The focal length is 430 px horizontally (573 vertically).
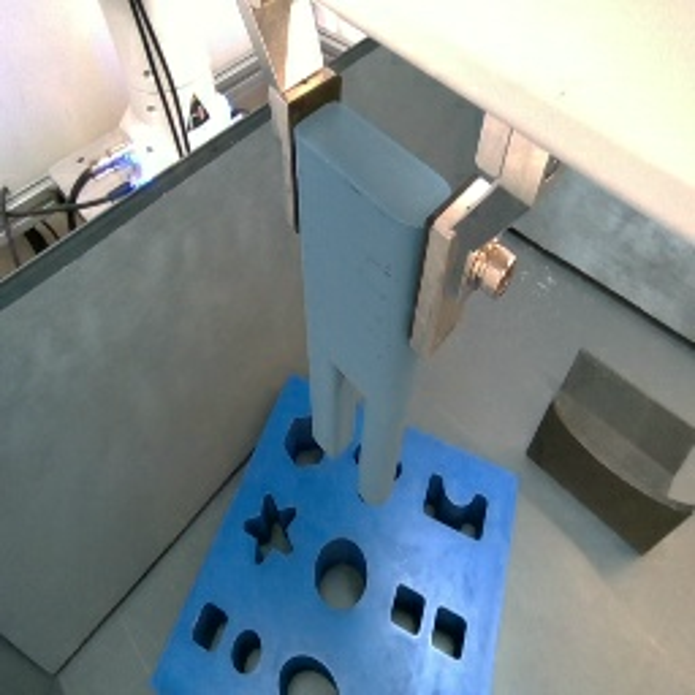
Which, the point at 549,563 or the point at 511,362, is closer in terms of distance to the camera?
the point at 549,563

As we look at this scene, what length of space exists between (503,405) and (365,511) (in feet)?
0.657

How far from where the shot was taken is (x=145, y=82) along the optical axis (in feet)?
1.684

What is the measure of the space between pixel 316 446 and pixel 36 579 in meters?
0.253

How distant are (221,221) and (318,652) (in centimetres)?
30.8

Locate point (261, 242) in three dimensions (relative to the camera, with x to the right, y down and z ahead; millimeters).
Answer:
(-82, -86, 452)

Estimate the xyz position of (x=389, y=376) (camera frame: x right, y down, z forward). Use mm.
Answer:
(20, 8, 169)

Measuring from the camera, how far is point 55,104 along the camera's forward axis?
71.8cm

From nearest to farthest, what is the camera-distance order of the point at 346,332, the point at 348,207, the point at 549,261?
the point at 348,207, the point at 346,332, the point at 549,261

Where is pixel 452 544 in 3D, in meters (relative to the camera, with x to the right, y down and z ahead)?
(0.093, 0.120, 0.351)

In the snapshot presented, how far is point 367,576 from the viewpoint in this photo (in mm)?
340

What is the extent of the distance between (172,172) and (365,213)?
344mm

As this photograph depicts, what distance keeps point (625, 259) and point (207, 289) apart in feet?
1.649

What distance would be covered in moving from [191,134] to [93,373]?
0.978 feet

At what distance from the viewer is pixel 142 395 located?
389mm

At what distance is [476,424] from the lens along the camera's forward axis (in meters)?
0.461

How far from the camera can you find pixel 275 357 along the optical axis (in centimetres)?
46.0

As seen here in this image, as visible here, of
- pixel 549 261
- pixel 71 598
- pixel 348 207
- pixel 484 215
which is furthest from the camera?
pixel 549 261

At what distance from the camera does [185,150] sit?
1.811ft

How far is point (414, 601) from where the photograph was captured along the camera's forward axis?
0.345 metres

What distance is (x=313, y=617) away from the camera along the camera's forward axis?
32.7 centimetres

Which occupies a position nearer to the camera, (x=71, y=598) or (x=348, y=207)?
(x=348, y=207)

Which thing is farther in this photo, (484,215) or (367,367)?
(367,367)
